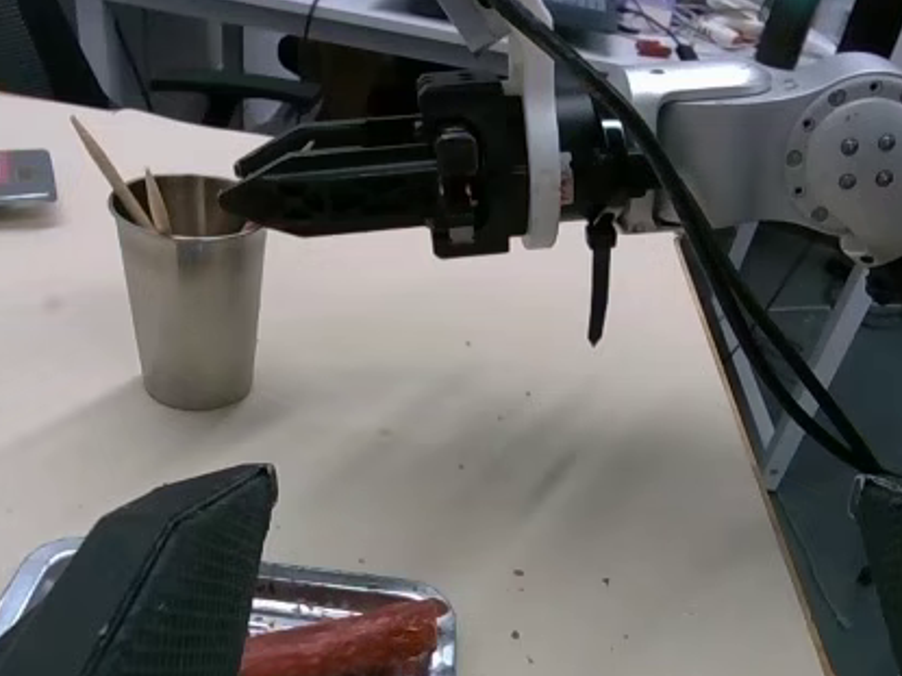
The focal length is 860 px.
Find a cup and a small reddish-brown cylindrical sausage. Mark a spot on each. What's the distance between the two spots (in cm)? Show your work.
Cup: at (194, 279), depth ≈ 34.6 cm
Small reddish-brown cylindrical sausage: at (320, 651), depth ≈ 26.0 cm
Difference across the image ≈ 14.7 cm
Depth difference = 34.6 - 26.0 = 8.6 cm
Total distance = sqrt(difference across the image^2 + depth difference^2) = sqrt(14.7^2 + 8.6^2) = 17.0 cm
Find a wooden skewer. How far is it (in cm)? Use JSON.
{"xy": [131, 209], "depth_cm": 34.8}
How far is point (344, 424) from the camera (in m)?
0.390
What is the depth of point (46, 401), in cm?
37.0
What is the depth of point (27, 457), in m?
0.339
